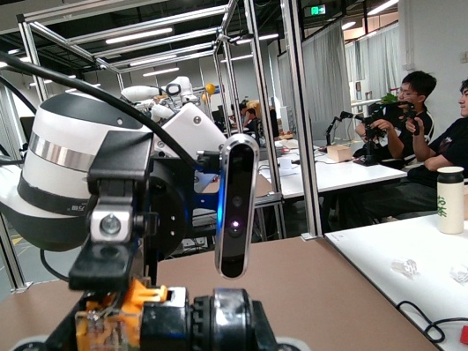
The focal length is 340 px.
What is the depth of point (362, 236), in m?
1.203
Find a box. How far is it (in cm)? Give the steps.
Position in the image: (339, 153)
Endpoints: (327, 153), (352, 153)
Apparent size = 352 - 327 = 25 px
True size ≈ 17.7 cm
Distance from the camera = focal length × true size / apparent size = 340 × 17.7 / 25 = 240.7 cm
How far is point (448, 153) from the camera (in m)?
2.004
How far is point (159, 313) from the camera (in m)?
0.125
